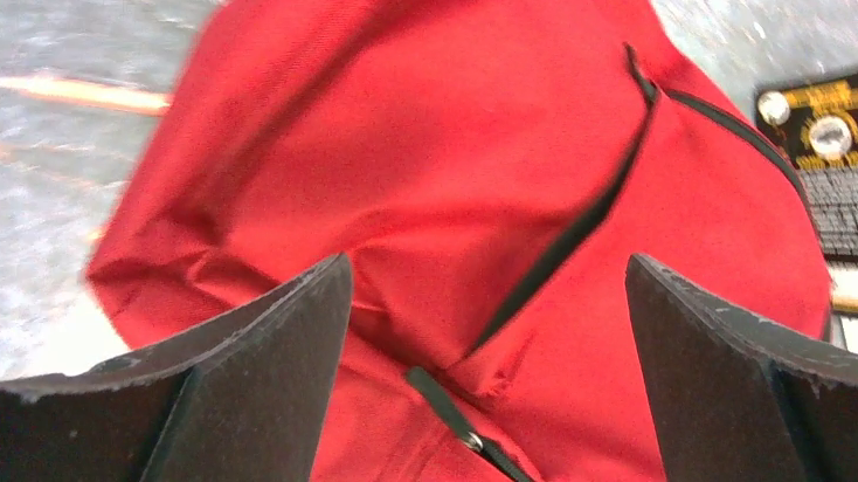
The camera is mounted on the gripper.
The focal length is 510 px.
Do you know how far the fingertips are from the black zipper at [708, 110] in millimeters?
Answer: 263 millimetres.
Do you know how far the fingertips are from the bag at [420, 124] in millimeters?
Answer: 112 millimetres.
